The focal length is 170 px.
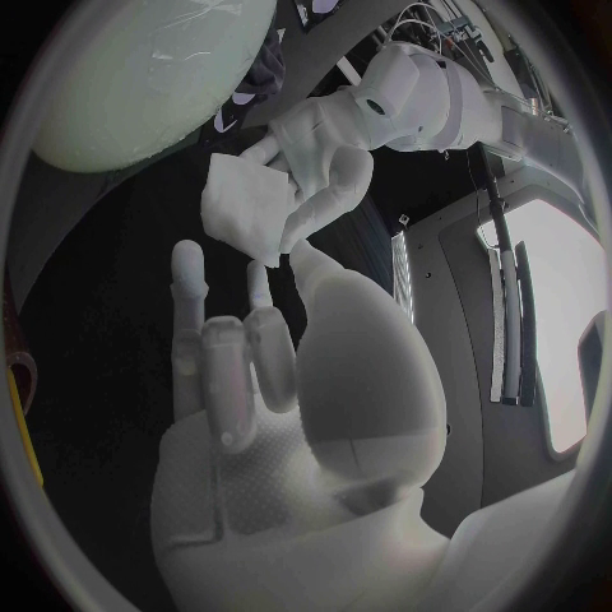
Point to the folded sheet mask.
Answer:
(245, 205)

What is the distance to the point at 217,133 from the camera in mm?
264

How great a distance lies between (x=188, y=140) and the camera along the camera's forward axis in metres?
0.224
